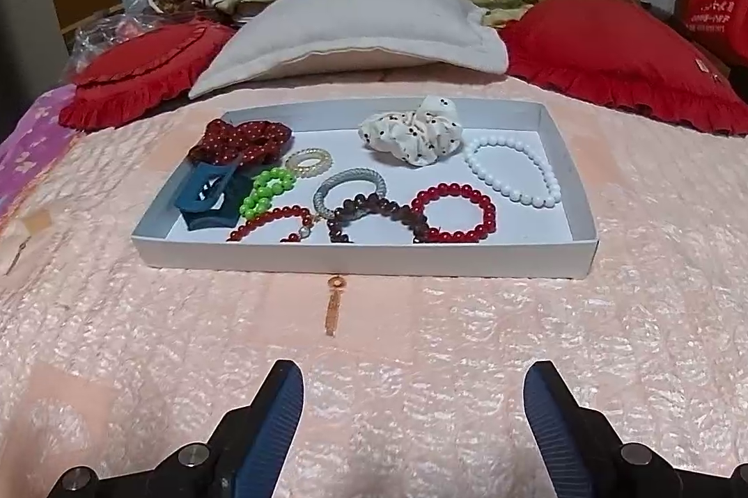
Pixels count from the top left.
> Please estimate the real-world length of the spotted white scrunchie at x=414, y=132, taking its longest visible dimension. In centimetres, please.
8.0 centimetres.
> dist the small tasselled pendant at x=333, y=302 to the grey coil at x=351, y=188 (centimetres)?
11.9 centimetres.
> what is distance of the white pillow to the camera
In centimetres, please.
47.9 centimetres.
